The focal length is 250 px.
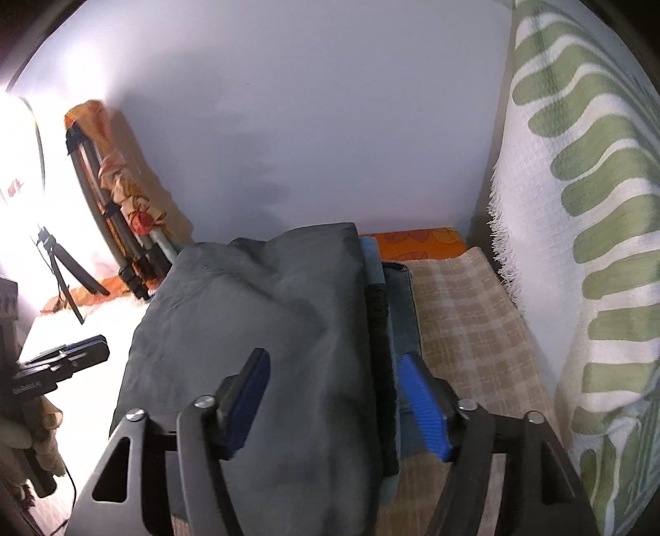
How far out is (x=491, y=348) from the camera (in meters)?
0.212

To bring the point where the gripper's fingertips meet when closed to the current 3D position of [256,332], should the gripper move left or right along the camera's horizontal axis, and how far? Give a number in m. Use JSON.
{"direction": "left", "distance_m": 0.054}

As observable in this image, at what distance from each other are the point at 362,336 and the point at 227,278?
14.4 cm

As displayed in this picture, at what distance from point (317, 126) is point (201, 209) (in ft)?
0.633

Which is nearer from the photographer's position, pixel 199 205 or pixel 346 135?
pixel 346 135

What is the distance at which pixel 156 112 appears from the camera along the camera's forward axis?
201mm

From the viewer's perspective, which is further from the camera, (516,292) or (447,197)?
(447,197)

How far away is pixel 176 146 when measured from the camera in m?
0.243

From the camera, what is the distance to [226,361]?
16.7cm

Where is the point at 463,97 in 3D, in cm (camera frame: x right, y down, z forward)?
(15.6, -22.3, 21.4)

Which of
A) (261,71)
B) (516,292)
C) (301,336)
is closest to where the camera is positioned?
(301,336)

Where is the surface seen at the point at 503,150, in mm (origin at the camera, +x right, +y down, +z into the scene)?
(198, -155, 217)

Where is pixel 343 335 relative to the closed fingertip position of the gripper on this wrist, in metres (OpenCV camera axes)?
(0.006, -0.008, 0.017)

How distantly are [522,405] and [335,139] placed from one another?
1.114 feet

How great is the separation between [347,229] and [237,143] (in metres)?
0.175

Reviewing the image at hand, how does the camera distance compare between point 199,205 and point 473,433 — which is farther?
point 199,205

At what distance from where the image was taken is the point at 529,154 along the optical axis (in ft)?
0.588

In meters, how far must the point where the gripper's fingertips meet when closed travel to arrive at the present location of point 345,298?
0.042

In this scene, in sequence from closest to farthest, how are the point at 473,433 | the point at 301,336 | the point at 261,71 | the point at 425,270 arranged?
the point at 473,433
the point at 301,336
the point at 261,71
the point at 425,270

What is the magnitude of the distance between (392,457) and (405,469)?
0.068 meters

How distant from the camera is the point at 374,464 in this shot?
105 mm

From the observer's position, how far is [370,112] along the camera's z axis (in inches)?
9.41

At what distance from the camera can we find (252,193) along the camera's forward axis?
30.9 centimetres

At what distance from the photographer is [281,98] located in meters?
0.223

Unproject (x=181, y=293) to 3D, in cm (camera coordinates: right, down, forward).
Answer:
(-15.0, 0.9, 22.7)

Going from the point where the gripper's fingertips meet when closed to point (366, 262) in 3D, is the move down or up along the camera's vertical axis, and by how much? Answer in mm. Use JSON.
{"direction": "up", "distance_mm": 57}

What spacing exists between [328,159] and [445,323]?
227 millimetres
